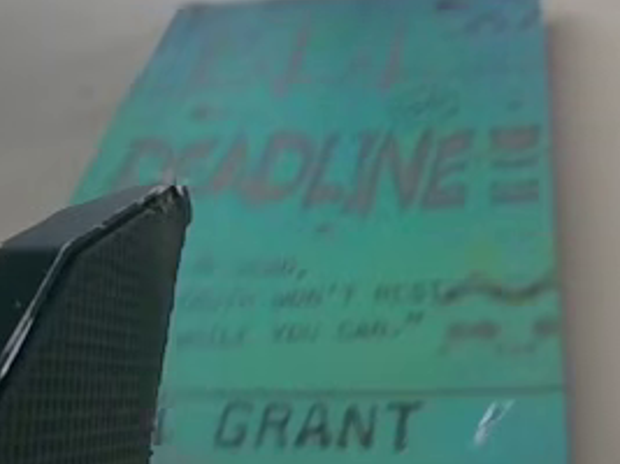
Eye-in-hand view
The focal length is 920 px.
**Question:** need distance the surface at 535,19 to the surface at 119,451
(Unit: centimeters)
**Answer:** 29.8 cm

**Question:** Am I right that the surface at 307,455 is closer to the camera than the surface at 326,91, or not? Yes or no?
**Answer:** yes

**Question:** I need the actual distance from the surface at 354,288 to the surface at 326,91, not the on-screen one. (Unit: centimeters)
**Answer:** 10.1 cm

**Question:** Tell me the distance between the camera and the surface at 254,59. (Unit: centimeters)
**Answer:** 36.5 cm

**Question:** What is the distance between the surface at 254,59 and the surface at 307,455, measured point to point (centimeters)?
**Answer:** 18.5 cm

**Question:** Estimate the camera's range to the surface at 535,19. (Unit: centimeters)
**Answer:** 34.4 cm

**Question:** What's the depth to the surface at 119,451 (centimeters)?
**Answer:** 8.4 cm

